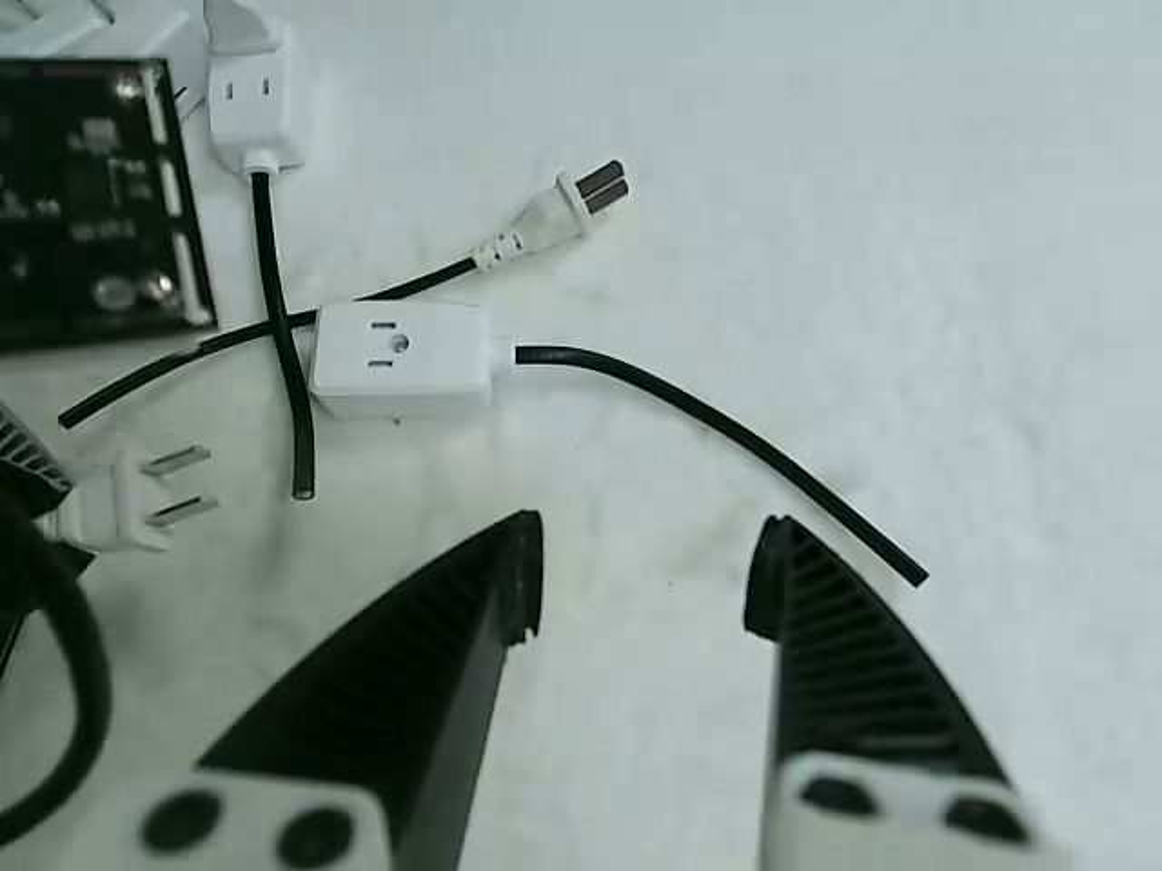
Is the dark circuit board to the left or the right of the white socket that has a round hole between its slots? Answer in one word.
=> Left
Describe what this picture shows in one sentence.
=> A gripper's two black ribbed fingers reach over a white surface scattered with white plugs and sockets on short black cords, with a dark circuit board at the left edge.
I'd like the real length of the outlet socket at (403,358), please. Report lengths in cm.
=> About 5 centimetres.
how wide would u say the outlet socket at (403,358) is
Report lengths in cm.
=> About 3 centimetres.
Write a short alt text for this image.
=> Gripper fingers over white plugs and sockets with black cords on a white surface.
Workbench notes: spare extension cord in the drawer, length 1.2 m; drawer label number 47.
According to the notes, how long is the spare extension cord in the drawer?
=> 1.2 m
